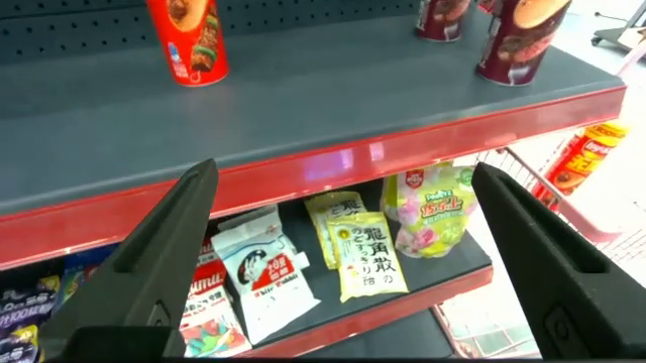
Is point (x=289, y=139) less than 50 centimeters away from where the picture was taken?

Yes.

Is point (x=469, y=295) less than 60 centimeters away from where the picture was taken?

No.

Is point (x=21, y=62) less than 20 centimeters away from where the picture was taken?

No.

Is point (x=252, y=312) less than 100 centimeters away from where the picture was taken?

Yes.

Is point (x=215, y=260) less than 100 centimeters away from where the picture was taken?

Yes.

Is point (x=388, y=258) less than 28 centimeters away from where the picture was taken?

No.

